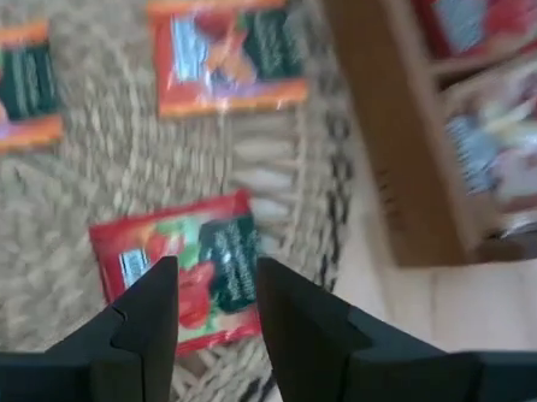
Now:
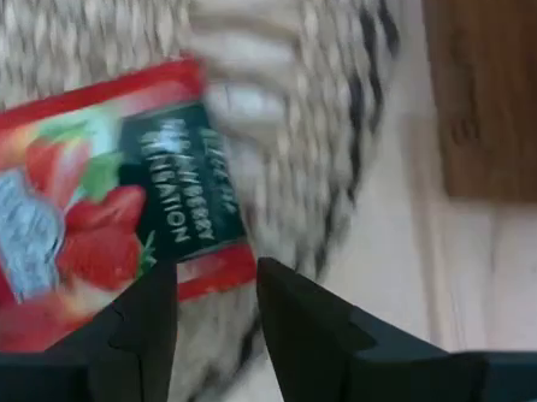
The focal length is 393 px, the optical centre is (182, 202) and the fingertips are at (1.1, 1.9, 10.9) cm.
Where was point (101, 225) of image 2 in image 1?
[188, 285]
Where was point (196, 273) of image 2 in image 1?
[243, 322]
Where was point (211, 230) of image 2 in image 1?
[253, 292]
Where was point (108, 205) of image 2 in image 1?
[193, 273]
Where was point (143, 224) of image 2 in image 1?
[213, 286]
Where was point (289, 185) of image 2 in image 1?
[296, 260]
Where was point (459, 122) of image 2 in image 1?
[393, 214]
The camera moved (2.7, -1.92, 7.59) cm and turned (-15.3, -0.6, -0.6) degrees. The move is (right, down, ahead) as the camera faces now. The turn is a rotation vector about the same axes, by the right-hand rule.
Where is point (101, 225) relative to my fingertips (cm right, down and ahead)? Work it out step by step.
Match in image 1: (188, 285)
Lens distortion: small
With the camera's turn undone = (188, 285) rotated by (15.3, 0.6, 0.6) degrees = (192, 179)
Shift in x = 192 − 101 = 91 px
Pixels from centre = 192 − 182 = 10 px
Depth = (focal length × move right − pixels from centre × move ahead) / shift = (393 × 2.7 − 10 × 7.59) / 91 = (1061.1 − 75.9) / 91 = 985.2 / 91 = 10.8 cm
Right of the camera = (x − centre x) × depth / focal length = (101 − 182) × 10.8 / 393 = -2.2 cm
Down from the camera = (y − centre y) × depth / focal length = (225 − 202) × 10.8 / 393 = 0.6 cm
From the fingertips = (right, down, depth) − fingertips = (-2.2, 0.6, 10.8) − (1.1, 1.9, 10.9) = (-3.3, -1.3, -0.1) cm
Between the fingers? maybe
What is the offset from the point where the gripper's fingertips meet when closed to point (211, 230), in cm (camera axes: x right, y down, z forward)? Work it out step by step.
Match in image 1: (253, 292)
Lens distortion: small
With the camera's turn undone = (253, 292) rotated by (15.3, 0.6, 0.6) degrees = (255, 186)
Shift in x = 255 − 211 = 44 px
Pixels from centre = 255 − 182 = 73 px
Depth = (focal length × move right − pixels from centre × move ahead) / shift = (393 × 2.7 − 73 × 7.59) / 44 = (1061.1 − 554.07) / 44 = 507.03 / 44 = 11.5 cm
Right of the camera = (x − centre x) × depth / focal length = (211 − 182) × 11.5 / 393 = 0.8 cm
Down from the camera = (y − centre y) × depth / focal length = (230 − 202) × 11.5 / 393 = 0.8 cm
From the fingertips = (right, down, depth) − fingertips = (0.8, 0.8, 11.5) − (1.1, 1.9, 10.9) = (-0.3, -1.1, 0.6) cm
Between the fingers? maybe
